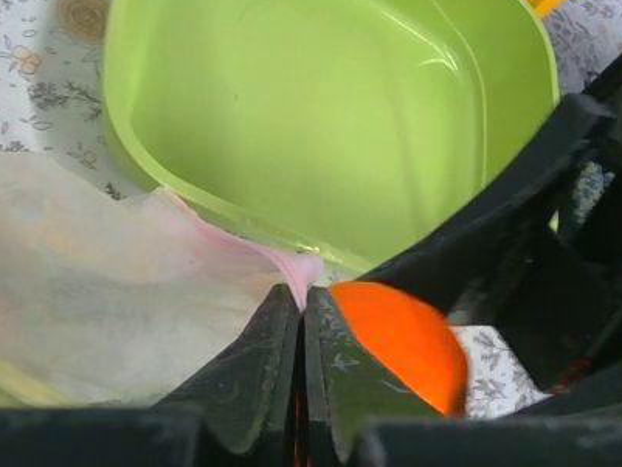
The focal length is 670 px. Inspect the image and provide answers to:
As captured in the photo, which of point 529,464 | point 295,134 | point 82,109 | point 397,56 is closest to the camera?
point 529,464

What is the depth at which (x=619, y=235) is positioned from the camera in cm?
24.2

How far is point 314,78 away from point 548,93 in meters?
0.198

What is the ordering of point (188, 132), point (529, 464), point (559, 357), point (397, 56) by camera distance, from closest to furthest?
1. point (529, 464)
2. point (559, 357)
3. point (188, 132)
4. point (397, 56)

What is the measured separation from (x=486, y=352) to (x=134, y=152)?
354 millimetres

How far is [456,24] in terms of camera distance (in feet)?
1.917

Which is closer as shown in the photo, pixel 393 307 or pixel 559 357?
pixel 393 307

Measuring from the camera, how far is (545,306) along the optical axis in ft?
0.837

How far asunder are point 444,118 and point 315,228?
18.0cm

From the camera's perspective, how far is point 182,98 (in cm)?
43.8

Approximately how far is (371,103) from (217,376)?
463mm

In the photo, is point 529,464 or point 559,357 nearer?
point 529,464

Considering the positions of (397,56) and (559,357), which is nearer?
(559,357)

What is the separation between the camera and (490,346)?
1.841 feet

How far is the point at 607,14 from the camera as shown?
783 mm

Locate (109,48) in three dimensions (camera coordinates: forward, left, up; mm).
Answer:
(331, 101, 93)

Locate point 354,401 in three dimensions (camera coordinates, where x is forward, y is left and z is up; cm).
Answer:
(8.3, -0.5, -2.1)

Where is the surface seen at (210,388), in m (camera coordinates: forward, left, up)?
(0.087, 0.013, -0.020)

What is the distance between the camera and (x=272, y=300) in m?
0.129

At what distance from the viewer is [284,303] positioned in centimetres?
12.8

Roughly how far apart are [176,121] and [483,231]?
9.97 inches

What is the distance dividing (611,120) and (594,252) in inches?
1.92

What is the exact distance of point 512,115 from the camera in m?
0.568
